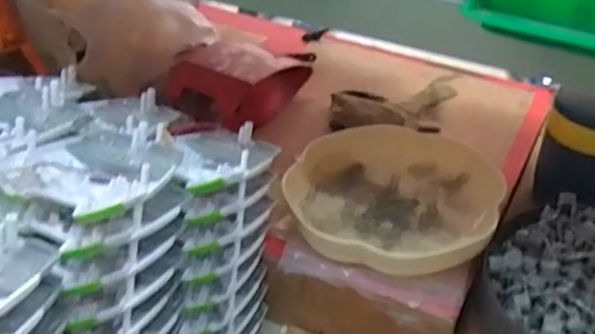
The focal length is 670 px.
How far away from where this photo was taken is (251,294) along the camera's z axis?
57.4 cm

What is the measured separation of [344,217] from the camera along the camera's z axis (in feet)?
2.002

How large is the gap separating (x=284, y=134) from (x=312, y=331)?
9.62 inches

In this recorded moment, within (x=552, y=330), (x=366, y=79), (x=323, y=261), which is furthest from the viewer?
(x=366, y=79)

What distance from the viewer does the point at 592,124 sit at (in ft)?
2.126

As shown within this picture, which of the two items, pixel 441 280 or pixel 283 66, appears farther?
pixel 283 66

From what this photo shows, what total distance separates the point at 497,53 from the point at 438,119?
1.024 ft

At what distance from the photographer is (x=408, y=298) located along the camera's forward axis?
21.46 inches

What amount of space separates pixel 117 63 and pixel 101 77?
0.078 feet

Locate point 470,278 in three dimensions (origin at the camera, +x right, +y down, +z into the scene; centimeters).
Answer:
(14.9, 9.6, 56.7)

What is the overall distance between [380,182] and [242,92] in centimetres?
17.8

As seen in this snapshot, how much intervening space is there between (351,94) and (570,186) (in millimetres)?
265

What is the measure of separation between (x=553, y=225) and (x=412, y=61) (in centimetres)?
37.5

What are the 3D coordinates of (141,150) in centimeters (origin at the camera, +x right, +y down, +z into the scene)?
(-10.9, -1.1, 47.4)

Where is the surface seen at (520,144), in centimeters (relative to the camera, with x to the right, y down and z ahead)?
(25.3, -2.6, 74.5)

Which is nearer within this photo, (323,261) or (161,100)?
(323,261)

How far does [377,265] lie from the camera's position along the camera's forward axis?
0.556 metres

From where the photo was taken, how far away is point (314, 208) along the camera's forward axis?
2.079ft

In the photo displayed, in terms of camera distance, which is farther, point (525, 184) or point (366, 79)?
point (366, 79)

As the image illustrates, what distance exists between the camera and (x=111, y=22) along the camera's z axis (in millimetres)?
751

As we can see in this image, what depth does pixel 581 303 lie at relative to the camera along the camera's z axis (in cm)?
52.6

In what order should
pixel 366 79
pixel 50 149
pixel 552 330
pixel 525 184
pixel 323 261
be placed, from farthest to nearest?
pixel 366 79
pixel 525 184
pixel 323 261
pixel 552 330
pixel 50 149

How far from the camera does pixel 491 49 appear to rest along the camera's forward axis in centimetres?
102.7
